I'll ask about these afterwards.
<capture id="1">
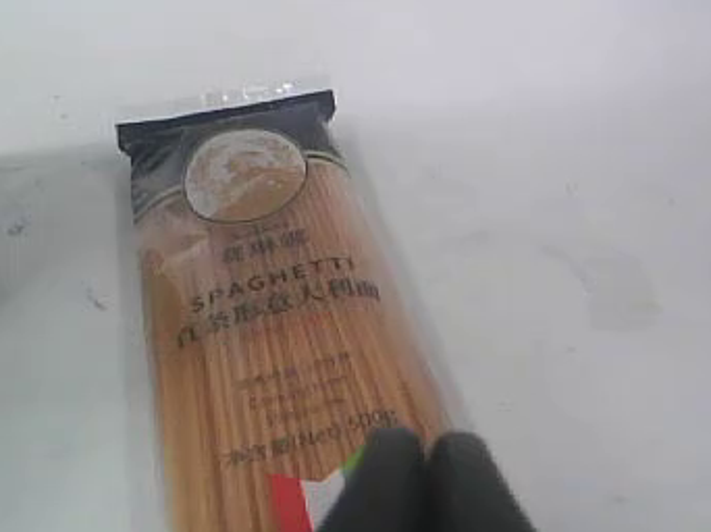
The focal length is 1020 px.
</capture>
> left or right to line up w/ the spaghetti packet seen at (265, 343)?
left
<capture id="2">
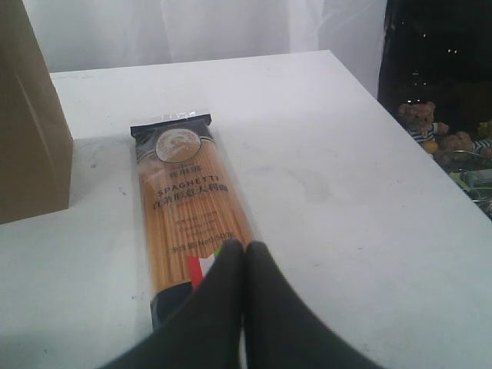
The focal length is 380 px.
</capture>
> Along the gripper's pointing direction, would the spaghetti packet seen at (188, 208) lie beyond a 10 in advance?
No.
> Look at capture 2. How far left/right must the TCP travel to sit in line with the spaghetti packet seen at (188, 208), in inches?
1.9 to the left
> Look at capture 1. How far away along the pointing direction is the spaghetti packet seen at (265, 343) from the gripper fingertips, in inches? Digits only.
8.0
